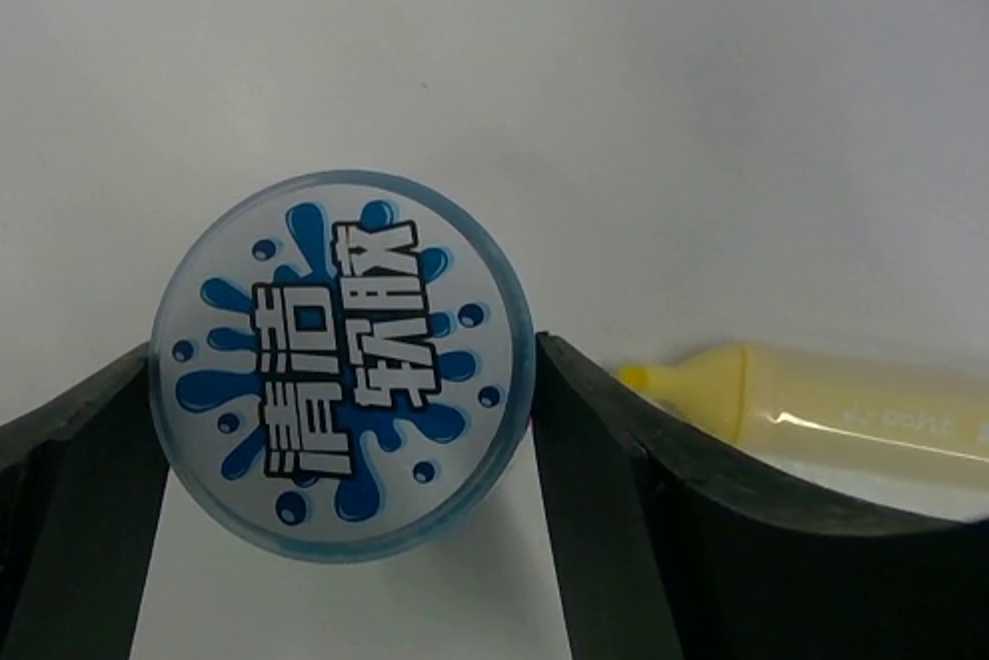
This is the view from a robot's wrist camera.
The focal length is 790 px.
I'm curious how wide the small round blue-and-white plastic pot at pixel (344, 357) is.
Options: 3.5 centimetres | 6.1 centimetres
6.1 centimetres
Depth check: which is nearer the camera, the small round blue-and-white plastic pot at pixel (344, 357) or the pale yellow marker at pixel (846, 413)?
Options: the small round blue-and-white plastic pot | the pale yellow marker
the small round blue-and-white plastic pot
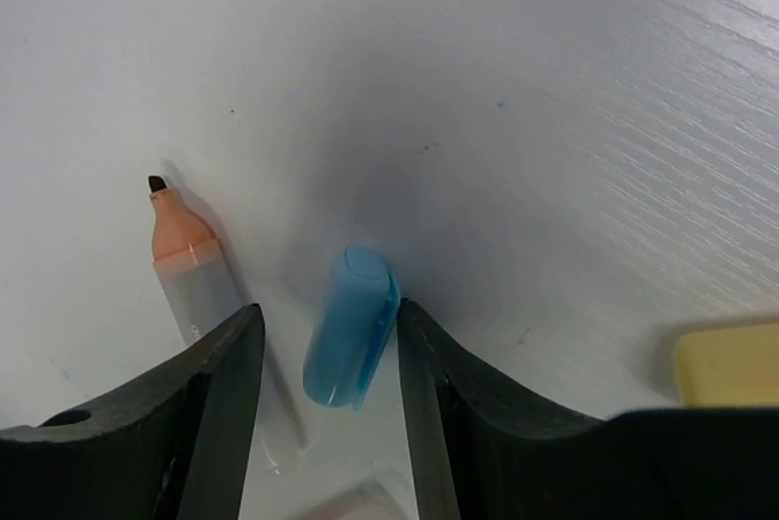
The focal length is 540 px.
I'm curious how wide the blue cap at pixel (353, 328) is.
1.9 centimetres
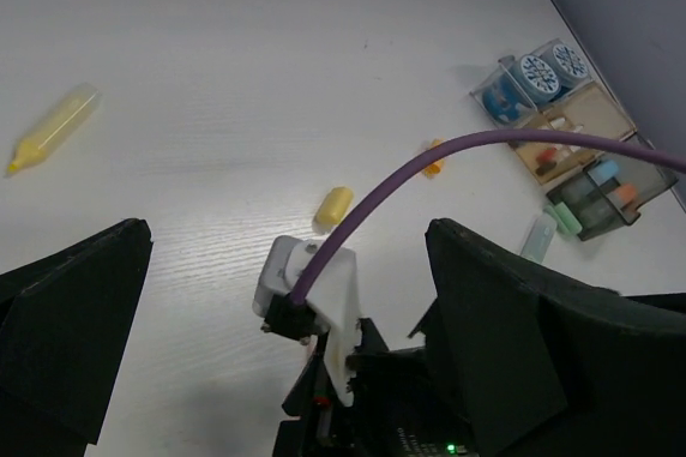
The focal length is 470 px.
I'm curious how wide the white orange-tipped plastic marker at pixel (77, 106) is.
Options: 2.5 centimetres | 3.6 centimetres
2.5 centimetres
